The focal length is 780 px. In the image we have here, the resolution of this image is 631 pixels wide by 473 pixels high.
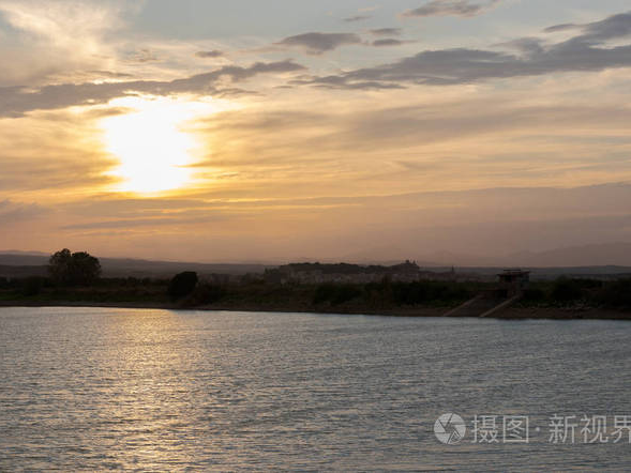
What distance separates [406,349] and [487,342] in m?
9.89

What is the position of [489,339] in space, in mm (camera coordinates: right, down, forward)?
(16430, 9800, 74068)

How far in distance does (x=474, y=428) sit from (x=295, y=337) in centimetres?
4710

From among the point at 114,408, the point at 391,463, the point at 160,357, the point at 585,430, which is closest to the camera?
the point at 391,463

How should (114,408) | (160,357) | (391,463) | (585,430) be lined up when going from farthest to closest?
(160,357) → (114,408) → (585,430) → (391,463)

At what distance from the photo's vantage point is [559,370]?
165ft

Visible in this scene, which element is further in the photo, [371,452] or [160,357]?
[160,357]

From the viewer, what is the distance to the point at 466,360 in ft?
184

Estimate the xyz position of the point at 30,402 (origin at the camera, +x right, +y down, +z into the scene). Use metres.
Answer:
(-14.13, 8.26, 38.18)

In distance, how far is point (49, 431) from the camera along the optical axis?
3123cm

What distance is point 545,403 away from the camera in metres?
37.5

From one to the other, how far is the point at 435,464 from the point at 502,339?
1966 inches

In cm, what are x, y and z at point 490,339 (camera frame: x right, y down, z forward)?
(1652, 979, 7401)

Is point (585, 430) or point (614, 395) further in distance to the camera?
point (614, 395)

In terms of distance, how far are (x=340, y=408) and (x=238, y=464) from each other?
11.0 m

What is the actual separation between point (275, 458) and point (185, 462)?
3078 mm

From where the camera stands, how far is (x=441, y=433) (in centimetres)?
3067

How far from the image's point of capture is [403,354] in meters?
60.3

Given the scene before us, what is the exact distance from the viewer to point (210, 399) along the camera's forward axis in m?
39.3

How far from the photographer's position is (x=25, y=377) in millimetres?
48392

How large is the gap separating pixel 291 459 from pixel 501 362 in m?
31.7

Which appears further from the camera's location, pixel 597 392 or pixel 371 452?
pixel 597 392

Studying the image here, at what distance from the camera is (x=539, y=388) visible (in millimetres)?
42417
